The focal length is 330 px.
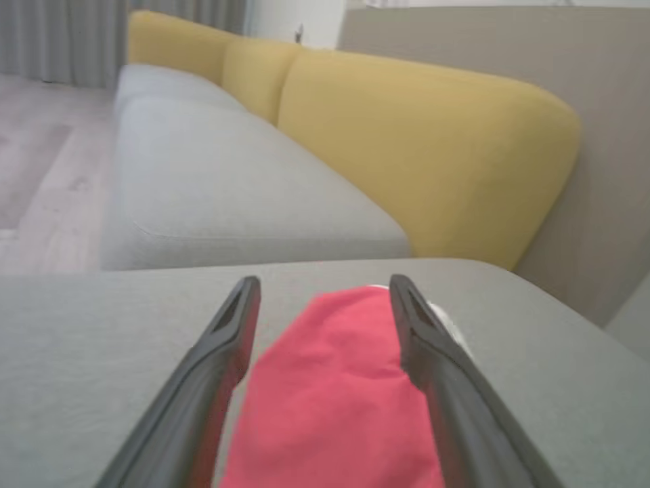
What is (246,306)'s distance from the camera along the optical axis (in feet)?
0.308

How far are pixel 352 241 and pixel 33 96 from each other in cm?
268.7

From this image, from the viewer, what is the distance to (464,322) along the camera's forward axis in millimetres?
378

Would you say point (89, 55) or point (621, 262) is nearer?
point (621, 262)

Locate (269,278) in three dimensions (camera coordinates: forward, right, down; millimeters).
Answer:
(362, -61, 39)

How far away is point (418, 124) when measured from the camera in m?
0.778

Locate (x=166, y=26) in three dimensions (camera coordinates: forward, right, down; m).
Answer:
(2.224, -1.064, -1.462)

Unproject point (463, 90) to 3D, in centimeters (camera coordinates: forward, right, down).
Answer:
(70.8, 29.3, -32.4)

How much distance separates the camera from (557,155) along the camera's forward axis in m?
0.685

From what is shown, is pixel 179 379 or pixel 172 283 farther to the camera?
pixel 172 283

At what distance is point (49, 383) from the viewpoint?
0.191 meters

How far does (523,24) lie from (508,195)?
53.8 centimetres

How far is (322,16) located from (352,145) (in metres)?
1.274

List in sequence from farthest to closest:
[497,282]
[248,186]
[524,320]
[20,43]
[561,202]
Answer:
[20,43] > [561,202] > [248,186] > [497,282] > [524,320]

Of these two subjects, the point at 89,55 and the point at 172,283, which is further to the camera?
the point at 89,55

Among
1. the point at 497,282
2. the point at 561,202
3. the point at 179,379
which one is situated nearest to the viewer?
the point at 179,379

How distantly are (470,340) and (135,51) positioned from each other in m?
2.768

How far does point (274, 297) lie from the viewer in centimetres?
33.0

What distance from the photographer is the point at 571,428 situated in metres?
0.274

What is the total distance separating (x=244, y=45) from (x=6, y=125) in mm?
1322

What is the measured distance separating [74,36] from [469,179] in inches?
135.86

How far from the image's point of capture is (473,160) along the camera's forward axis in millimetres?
657

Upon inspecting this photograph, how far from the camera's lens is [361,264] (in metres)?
0.459
